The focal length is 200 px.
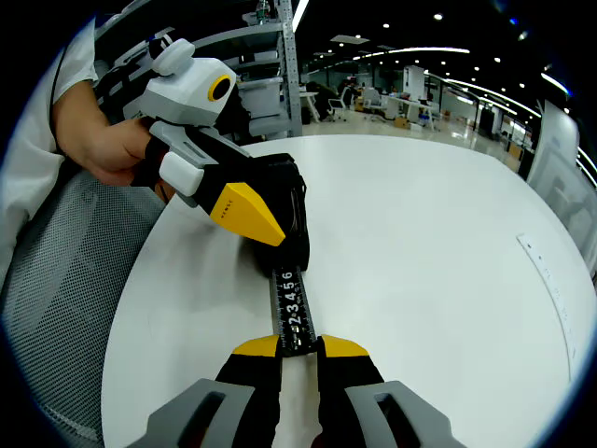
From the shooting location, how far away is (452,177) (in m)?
0.30

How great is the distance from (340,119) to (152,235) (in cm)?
445.7

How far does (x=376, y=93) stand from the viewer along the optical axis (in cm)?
385.9

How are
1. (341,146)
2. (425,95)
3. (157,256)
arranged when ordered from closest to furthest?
(157,256) → (341,146) → (425,95)

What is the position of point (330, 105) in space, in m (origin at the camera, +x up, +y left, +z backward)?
(2.971, -0.660, -3.763)

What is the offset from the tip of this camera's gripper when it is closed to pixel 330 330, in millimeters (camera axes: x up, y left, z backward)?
(-7, -17, -6)

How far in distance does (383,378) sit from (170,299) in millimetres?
193

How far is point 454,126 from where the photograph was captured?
324.2 centimetres

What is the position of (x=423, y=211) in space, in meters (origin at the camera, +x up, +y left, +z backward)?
(0.033, -0.158, -0.222)

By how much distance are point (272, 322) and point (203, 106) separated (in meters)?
0.18

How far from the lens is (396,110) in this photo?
3574 mm

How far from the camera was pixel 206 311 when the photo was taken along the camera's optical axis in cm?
14.5

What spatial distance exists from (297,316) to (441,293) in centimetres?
12.8

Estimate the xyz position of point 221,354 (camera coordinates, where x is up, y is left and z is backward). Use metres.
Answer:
(-0.086, 0.059, -0.118)

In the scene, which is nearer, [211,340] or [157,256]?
[211,340]

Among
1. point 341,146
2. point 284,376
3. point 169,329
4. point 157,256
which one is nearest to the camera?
point 284,376

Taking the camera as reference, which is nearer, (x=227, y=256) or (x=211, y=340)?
(x=211, y=340)

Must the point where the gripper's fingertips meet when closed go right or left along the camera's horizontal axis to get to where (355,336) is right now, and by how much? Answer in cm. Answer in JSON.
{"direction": "right", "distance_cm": 3.5}

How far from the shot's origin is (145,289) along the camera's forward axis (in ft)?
0.53

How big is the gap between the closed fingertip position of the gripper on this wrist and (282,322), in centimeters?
2.0

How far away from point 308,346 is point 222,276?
10.8 cm

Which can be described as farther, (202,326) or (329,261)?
(329,261)

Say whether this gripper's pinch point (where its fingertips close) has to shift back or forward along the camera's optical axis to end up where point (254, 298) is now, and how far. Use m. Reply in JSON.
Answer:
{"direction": "forward", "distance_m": 0.030}

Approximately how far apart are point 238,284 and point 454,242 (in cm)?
23.4

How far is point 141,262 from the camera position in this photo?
7.70 inches

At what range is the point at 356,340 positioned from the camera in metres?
0.12

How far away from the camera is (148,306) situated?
14.5 cm
